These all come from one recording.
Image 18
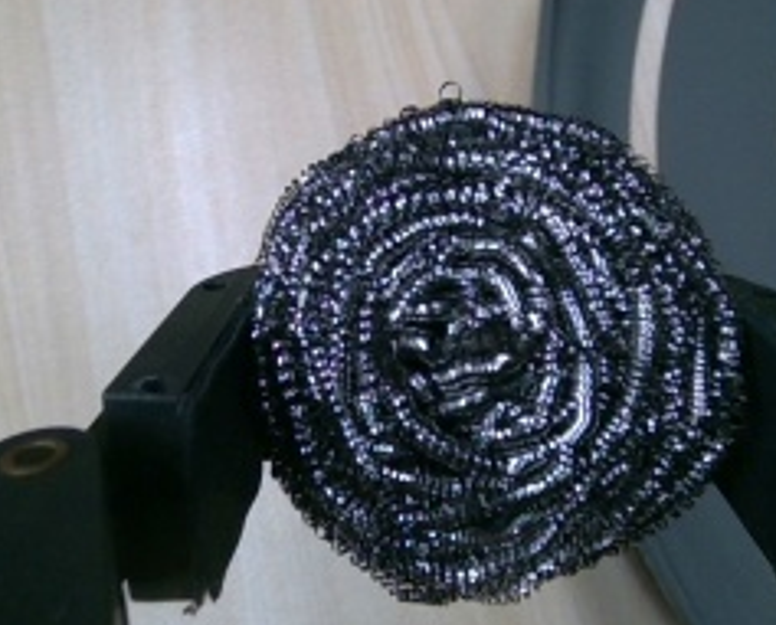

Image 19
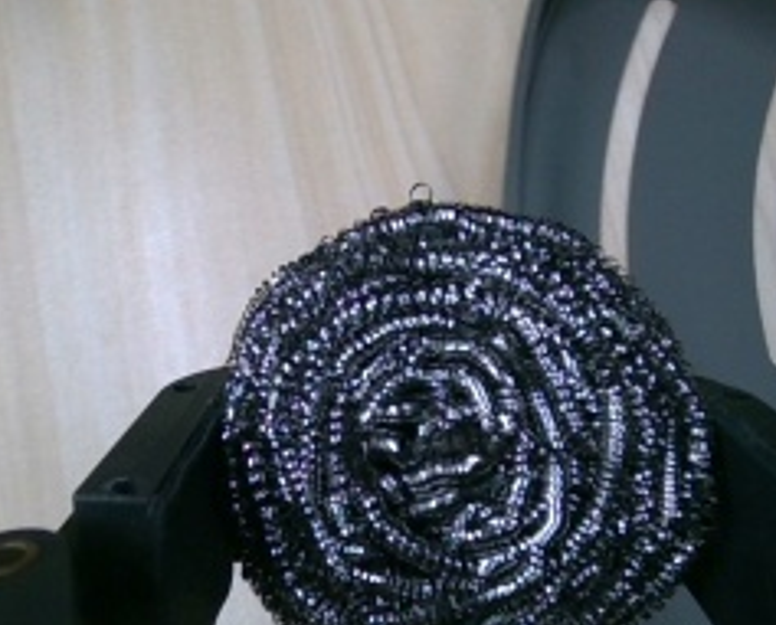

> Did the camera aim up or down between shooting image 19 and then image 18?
down
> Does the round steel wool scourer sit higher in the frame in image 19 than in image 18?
no
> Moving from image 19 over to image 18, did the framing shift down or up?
down
